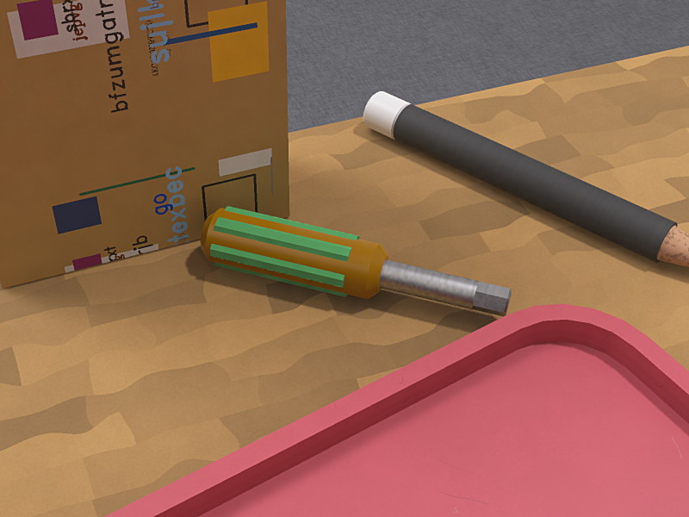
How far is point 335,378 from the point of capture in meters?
0.294

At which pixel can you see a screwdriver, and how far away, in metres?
(332, 261), 0.307 metres

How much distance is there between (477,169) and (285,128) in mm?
74

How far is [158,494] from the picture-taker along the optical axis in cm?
24.9

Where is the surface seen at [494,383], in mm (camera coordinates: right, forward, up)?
(43, 290, -35)

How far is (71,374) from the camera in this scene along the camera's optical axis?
0.960 ft

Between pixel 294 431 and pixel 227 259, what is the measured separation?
7.2 cm

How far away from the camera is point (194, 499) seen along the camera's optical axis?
250mm

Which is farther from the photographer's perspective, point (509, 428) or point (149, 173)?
point (149, 173)

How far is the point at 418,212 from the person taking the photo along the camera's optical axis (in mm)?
349

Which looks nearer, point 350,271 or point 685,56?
point 350,271

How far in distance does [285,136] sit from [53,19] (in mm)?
83

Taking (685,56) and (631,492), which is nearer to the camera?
(631,492)

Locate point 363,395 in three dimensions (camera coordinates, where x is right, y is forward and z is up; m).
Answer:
(0.005, 0.273, -0.037)

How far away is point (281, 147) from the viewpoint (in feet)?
1.062

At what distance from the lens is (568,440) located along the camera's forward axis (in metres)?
0.276

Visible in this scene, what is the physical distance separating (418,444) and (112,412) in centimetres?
8.5

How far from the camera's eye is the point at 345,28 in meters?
1.949
